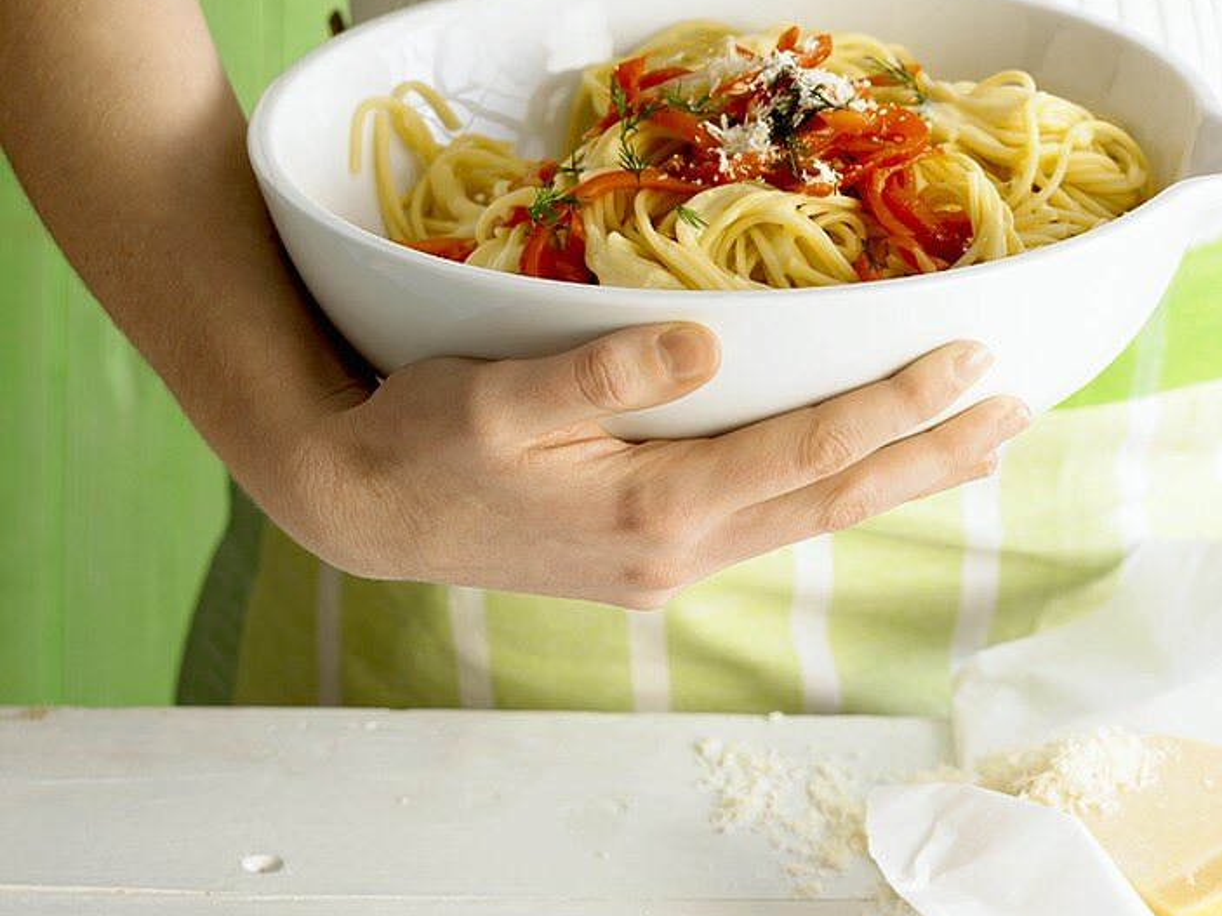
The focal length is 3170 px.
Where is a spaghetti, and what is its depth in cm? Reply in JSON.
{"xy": [758, 171], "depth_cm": 91.5}
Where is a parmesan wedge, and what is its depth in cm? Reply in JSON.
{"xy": [1200, 833], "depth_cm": 90.9}
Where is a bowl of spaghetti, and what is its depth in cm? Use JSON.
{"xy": [748, 179], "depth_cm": 91.6}
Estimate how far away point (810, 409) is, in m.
0.824
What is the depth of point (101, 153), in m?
0.965
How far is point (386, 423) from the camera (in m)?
0.847
